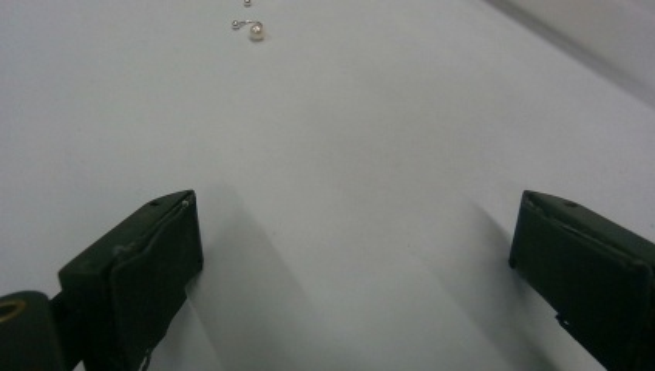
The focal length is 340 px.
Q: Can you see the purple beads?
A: no
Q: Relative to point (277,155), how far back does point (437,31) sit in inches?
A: 1.1 inches
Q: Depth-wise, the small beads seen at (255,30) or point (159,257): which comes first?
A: point (159,257)
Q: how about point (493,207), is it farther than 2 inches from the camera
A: yes
